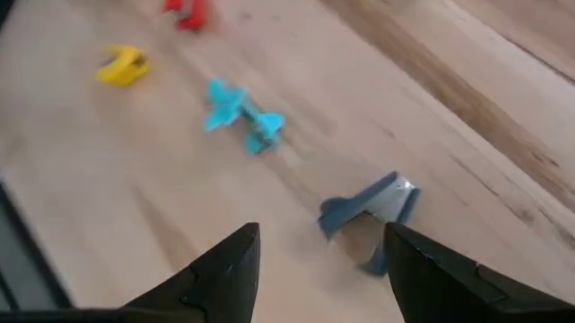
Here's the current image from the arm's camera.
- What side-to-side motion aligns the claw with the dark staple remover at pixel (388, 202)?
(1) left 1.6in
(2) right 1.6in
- 2
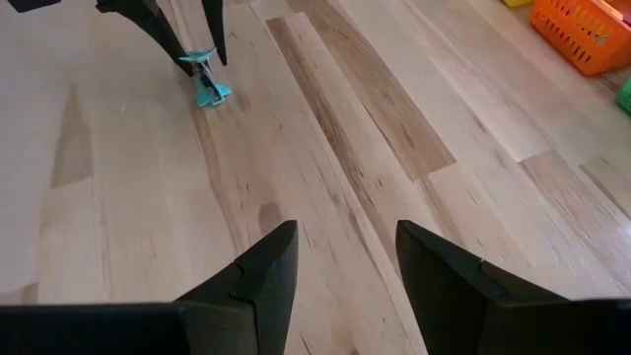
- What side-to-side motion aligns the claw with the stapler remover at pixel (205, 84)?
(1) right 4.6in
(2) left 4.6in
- 2
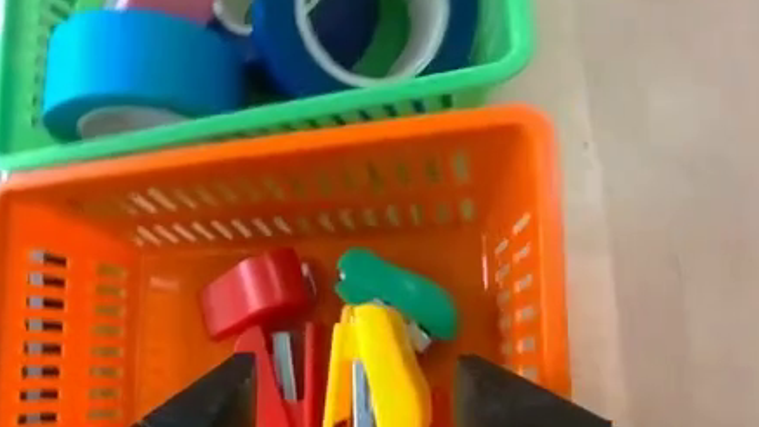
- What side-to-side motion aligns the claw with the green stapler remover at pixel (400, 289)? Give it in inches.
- Right 0.6in.
